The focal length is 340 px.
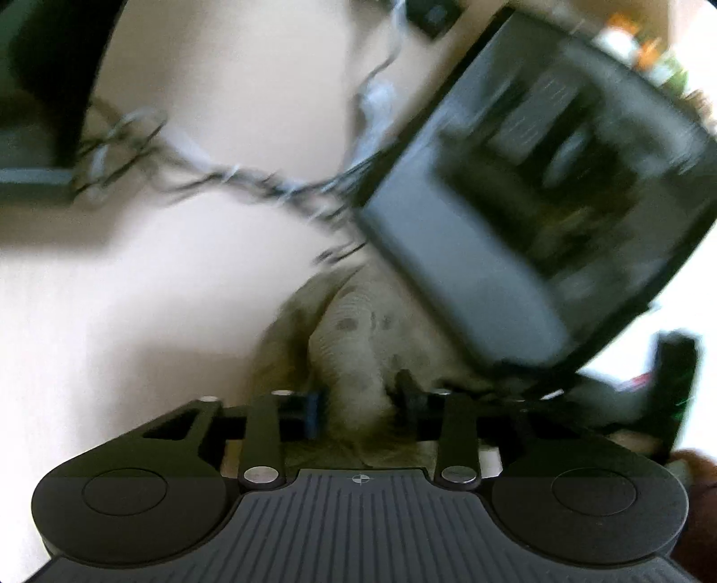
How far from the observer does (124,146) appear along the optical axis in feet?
0.877

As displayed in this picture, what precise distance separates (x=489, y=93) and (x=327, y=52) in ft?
0.676

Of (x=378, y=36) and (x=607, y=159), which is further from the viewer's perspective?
(x=378, y=36)

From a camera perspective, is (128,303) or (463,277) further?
(463,277)

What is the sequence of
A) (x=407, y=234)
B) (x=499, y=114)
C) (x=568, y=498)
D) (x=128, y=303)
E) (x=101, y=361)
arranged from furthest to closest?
(x=407, y=234)
(x=499, y=114)
(x=128, y=303)
(x=101, y=361)
(x=568, y=498)

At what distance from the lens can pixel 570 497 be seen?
43mm

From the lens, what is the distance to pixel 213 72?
27.7 cm

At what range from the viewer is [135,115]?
25.5 centimetres

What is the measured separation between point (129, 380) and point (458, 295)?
34.8 cm

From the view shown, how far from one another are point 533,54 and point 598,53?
84 mm

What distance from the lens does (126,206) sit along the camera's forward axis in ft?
0.765

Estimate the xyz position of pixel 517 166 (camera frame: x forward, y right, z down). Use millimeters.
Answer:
(337, 176, -134)

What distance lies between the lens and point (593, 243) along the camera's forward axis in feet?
0.933

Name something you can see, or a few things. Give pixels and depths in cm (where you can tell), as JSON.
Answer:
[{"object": "dark monitor", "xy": [36, 90]}, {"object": "pale wooden table", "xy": [135, 314], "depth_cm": 18.0}, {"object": "garment", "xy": [354, 341]}]

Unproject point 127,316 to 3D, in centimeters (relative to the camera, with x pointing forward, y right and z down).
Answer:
(17.5, -15.8, 2.4)

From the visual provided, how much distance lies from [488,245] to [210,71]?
0.377 m

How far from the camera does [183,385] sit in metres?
0.172

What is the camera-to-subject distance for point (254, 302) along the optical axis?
256 millimetres
